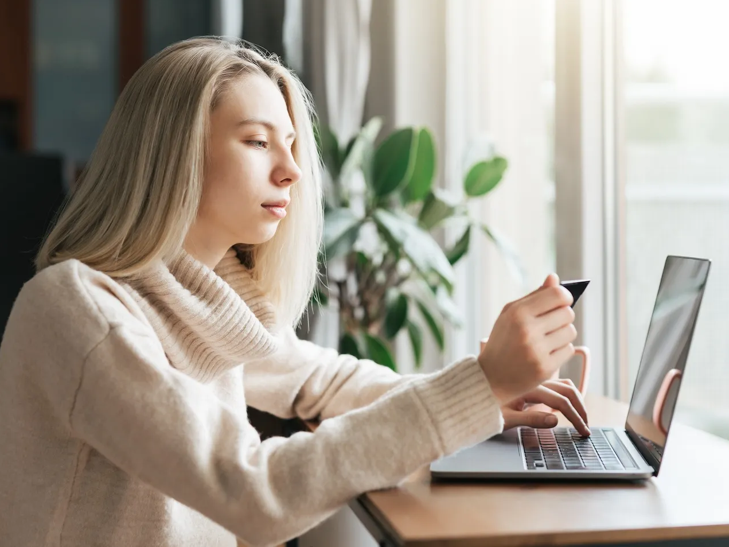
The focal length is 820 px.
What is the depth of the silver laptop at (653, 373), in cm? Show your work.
Edges: (455, 478), (706, 259)
Real size: about 38.2 cm
Size in the image = sqrt((706 - 455)^2 + (478 - 259)^2) = 333 px
Distance = focal length * real size / size in the image = 820 * 38.2 / 333 = 94.1 cm
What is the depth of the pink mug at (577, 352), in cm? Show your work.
Edges: (480, 340), (587, 387)
Real size: about 17.4 cm
Size in the image = sqrt((587 - 480)^2 + (387 - 340)^2) = 117 px
Distance = focal length * real size / size in the image = 820 * 17.4 / 117 = 121.9 cm
